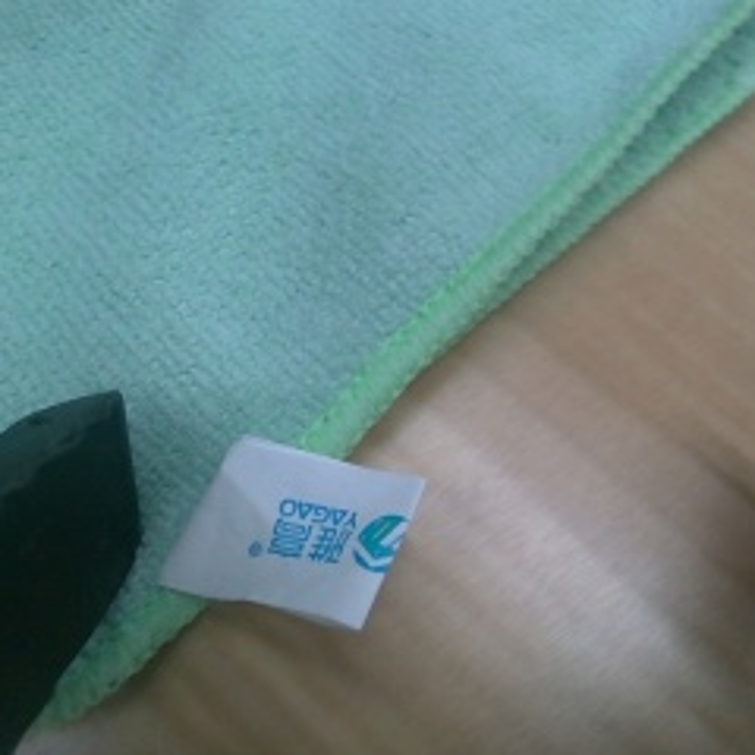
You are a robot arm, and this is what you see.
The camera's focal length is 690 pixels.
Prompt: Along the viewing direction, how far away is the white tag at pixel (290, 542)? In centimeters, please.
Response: approximately 10 cm

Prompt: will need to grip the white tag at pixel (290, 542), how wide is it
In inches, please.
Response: approximately 1 in

